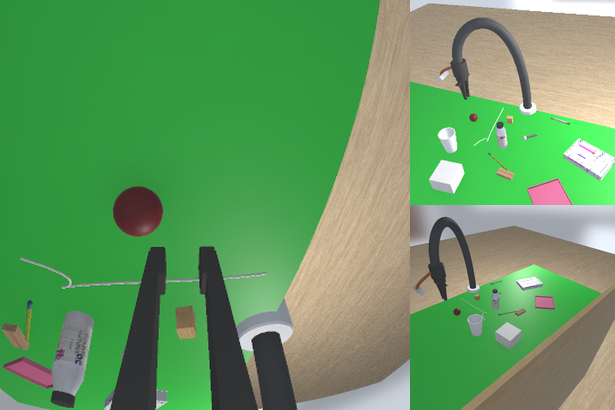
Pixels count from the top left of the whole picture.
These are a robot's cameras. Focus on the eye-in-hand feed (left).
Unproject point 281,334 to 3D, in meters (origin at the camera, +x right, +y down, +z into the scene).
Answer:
(0.117, 0.193, 0.384)

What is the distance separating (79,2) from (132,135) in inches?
4.52

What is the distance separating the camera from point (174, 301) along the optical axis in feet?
1.13

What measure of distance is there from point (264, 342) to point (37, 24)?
0.44 metres

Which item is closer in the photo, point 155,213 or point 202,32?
point 202,32

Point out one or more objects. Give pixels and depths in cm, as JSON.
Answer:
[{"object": "tray", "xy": [31, 372], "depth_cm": 48.3}, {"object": "bottle", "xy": [70, 358], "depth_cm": 28.7}, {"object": "block", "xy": [185, 322], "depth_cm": 33.2}, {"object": "ball", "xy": [137, 211], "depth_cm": 21.4}, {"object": "pencil", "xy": [28, 319], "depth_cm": 34.6}]

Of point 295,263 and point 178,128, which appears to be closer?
point 178,128

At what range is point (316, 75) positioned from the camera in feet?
0.66

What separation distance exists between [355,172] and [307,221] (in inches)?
50.96

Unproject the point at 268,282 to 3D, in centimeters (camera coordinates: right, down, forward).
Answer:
(8.0, 9.6, 33.8)

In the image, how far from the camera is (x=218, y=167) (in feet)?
0.79

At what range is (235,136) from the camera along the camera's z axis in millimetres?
227

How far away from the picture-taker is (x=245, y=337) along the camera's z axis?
1.234 ft

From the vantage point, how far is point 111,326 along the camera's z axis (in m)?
0.37

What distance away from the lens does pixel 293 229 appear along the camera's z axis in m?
0.29

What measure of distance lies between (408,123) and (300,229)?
56.35 inches

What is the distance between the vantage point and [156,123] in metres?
0.21
